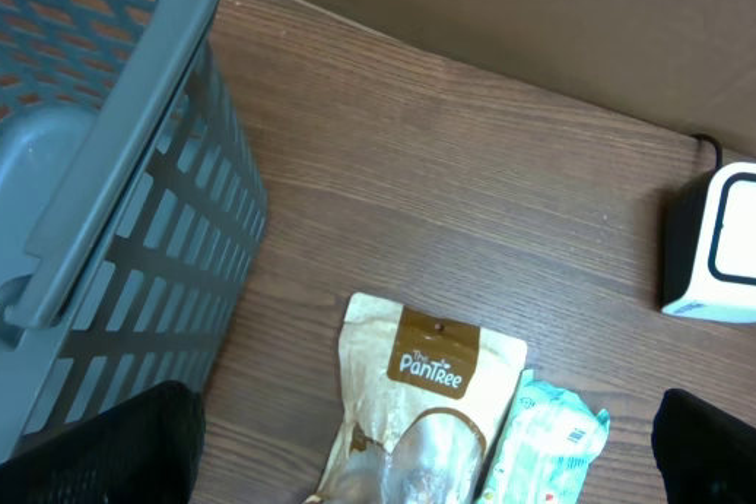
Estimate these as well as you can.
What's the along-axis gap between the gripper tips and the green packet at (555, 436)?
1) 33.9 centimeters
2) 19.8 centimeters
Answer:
2
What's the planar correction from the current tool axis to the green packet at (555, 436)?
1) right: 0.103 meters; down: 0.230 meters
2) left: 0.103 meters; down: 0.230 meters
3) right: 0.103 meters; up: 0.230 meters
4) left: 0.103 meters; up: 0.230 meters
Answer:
1
